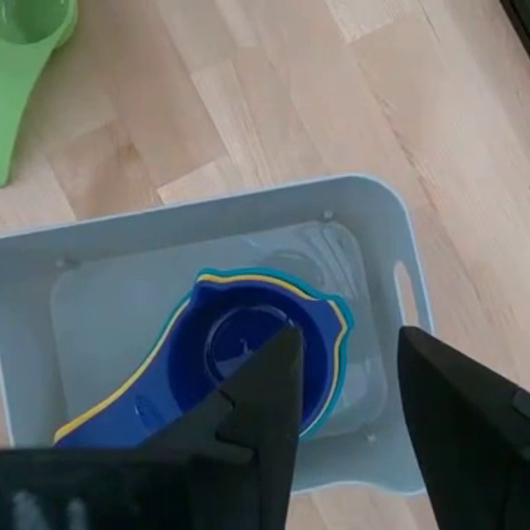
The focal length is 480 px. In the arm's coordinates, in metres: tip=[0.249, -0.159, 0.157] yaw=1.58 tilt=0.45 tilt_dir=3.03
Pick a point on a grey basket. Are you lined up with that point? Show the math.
Grey basket: at (66, 292)
Going straight down, the gripper lands at: (322, 326)
Gap right in the picture ~ -0.139 m
Gap up in the picture ~ 0.017 m
Picture right, in the arm's axes = (cos(yaw), sin(yaw)) = (cos(1.58), sin(1.58)) = (-0.009, 1.000)
Picture up, in the arm's axes = (-sin(yaw), cos(yaw)) = (-1.000, -0.009)
Move = gap right * picture right + gap up * picture up = -0.139 * (-0.009, 1.000) + 0.017 * (-1.000, -0.009) = (-0.016, -0.139) m
New position = tip + move = (0.249, -0.159) + (-0.016, -0.139) = (0.233, -0.298) m
Length of the move = sqrt((-0.016)**2 + (-0.139)**2) = 0.140 m
Lined up (within 0.02 m)? 0.140 >= 0.02, so no
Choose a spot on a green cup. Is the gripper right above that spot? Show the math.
Green cup: at (21, 28)
Going straight down, the gripper lands at: (322, 326)
Gap right in the picture ~ -0.164 m
Gap up in the picture ~ 0.162 m
Picture right, in the arm's axes = (cos(yaw), sin(yaw)) = (cos(1.58), sin(1.58)) = (-0.009, 1.000)
Picture up, in the arm's axes = (-sin(yaw), cos(yaw)) = (-1.000, -0.009)
Move = gap right * picture right + gap up * picture up = -0.164 * (-0.009, 1.000) + 0.162 * (-1.000, -0.009) = (-0.161, -0.165) m
New position = tip + move = (0.249, -0.159) + (-0.161, -0.165) = (0.088, -0.324) m
Length of the move = sqrt((-0.161)**2 + (-0.165)**2) = 0.231 m
Lined up (within 0.02 m)? 0.231 >= 0.02, so no
